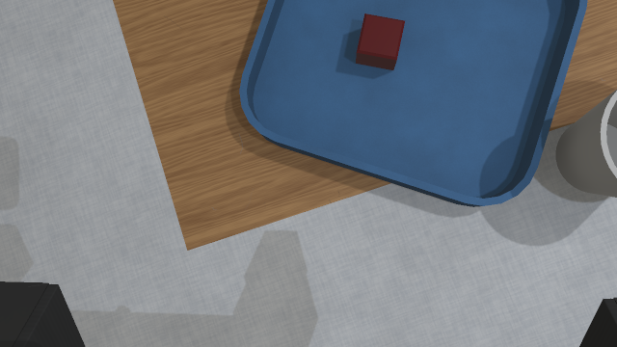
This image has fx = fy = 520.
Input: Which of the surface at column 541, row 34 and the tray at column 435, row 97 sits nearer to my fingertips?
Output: the tray
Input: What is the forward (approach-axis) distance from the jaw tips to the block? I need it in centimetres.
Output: 25.3cm
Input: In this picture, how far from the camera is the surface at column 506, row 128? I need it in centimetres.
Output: 35.0cm
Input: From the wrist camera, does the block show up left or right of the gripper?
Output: right
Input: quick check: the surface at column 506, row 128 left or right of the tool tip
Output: right
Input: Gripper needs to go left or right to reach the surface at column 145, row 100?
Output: left
